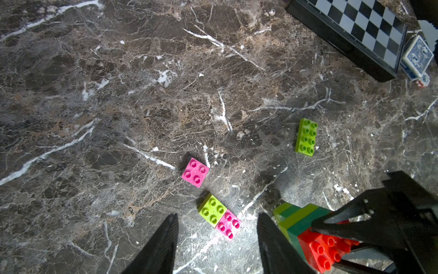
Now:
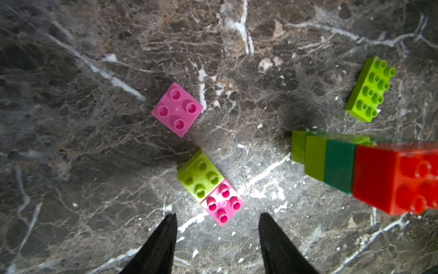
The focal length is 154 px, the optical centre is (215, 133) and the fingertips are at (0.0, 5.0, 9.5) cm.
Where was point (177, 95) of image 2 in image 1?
[195, 165]
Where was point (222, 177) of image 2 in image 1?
[226, 208]
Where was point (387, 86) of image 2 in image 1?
[315, 133]
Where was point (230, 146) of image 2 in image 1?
[227, 187]
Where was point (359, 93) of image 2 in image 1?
[300, 140]
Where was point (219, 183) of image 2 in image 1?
[224, 212]
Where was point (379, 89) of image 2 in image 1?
[311, 136]
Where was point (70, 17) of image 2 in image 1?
[134, 133]
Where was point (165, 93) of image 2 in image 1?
[188, 164]
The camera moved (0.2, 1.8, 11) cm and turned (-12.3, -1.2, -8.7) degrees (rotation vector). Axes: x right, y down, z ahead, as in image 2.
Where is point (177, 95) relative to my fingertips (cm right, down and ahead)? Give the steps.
Same point in image 1: (195, 165)
Lens distortion: small, but non-square pixels can throw off triangulation
Depth by eye: about 12.6 cm
Right of the camera: about -3.1 cm
Down from the camera: about -2.9 cm
From the fingertips = (right, down, depth) - fingertips = (-3.1, -2.9, 12.6) - (0.0, 5.0, 9.5) = (-3.1, -7.9, 3.1) cm
Between the fingers? no
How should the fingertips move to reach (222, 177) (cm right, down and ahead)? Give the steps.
Same point in image 1: (226, 208)
Lens distortion: small
Without the rotation = (226, 208) rotated by (12.3, 1.2, 8.7) degrees = (220, 172)
Parallax in y = 172 - 177 = -5 px, too small to triangulate
Depth by eye: about 14.2 cm
Right of the camera: about 0.7 cm
Down from the camera: about 3.8 cm
From the fingertips = (right, down, depth) - fingertips = (0.7, 3.8, 14.2) - (0.0, 5.0, 9.5) = (0.7, -1.2, 4.7) cm
Between the fingers? no
